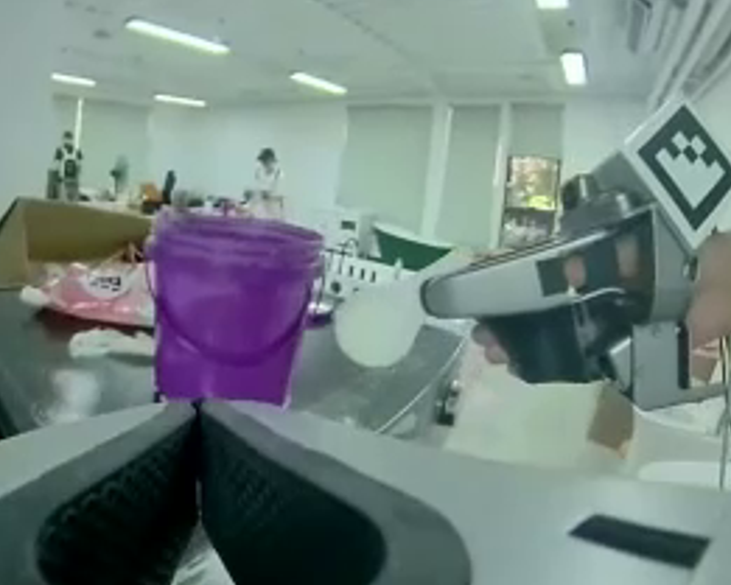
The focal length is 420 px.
Input: Which has the lower depth value, the white scoop at (373, 326) or the purple bucket at (233, 303)?
Output: the white scoop
Input: whats closer to the camera the spot at pixel (502, 121) or the spot at pixel (483, 23)
Output: the spot at pixel (483, 23)
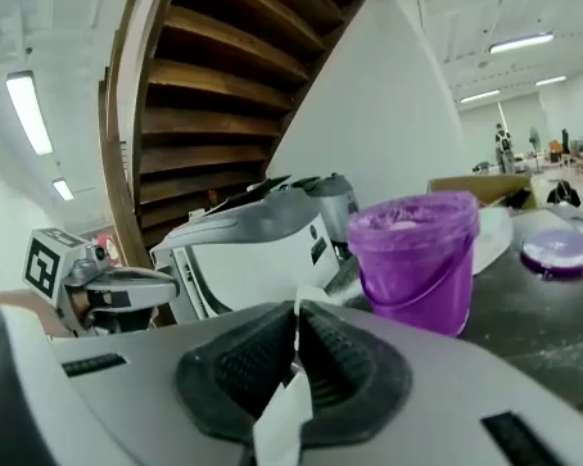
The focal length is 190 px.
Input: Which has the lower depth value, the spot at pixel (252, 130) or the purple bucket at (415, 254)?
Output: the purple bucket at (415, 254)
Input: whats closer to the camera the spot at pixel (229, 168) or the spot at pixel (437, 114)
Output: the spot at pixel (437, 114)
